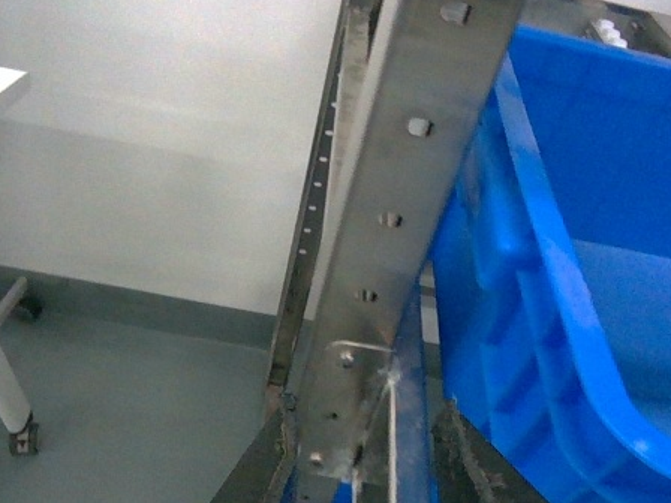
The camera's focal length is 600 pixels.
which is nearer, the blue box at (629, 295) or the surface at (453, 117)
the surface at (453, 117)
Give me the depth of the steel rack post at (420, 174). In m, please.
about 0.289 meters
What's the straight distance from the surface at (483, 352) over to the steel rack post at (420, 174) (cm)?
about 9.3 centimeters
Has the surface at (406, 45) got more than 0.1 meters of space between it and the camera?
yes
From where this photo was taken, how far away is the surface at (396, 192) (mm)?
about 295 millimeters
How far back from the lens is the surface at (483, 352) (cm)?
about 29.8 centimeters
